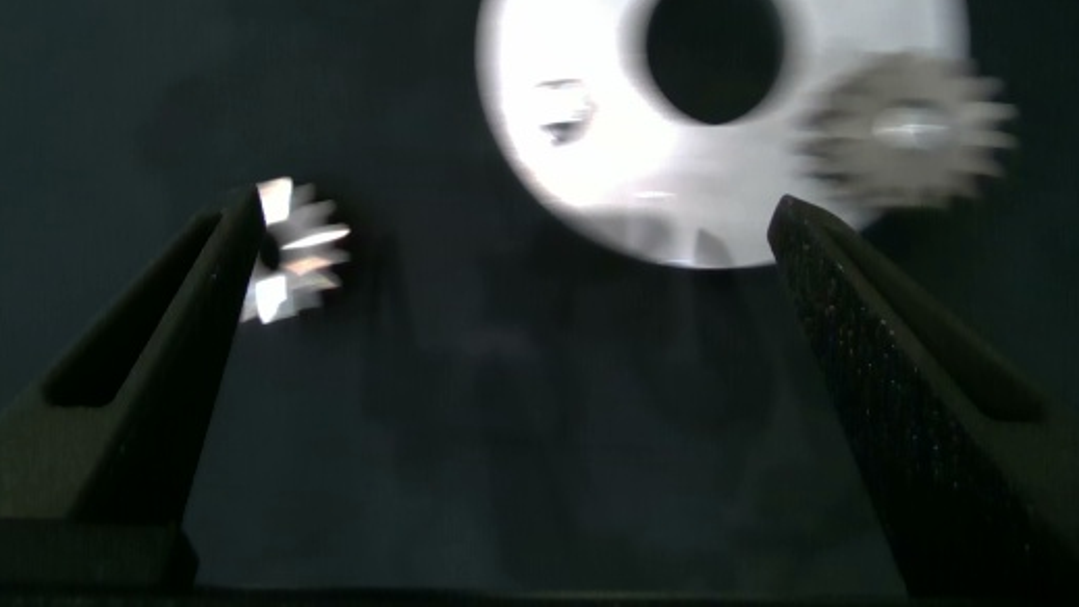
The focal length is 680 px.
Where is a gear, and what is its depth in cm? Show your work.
Location: (907, 121)
Endpoints: (911, 55), (911, 206)
Size in the image = 206 - 55 = 151 px
Real size ~ 4.0 cm
Distance = focal length * real size / size in the image = 680 * 4.0 / 151 = 18.0 cm
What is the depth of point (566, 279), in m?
0.219
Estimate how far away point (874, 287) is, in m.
0.099
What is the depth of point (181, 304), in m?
0.094
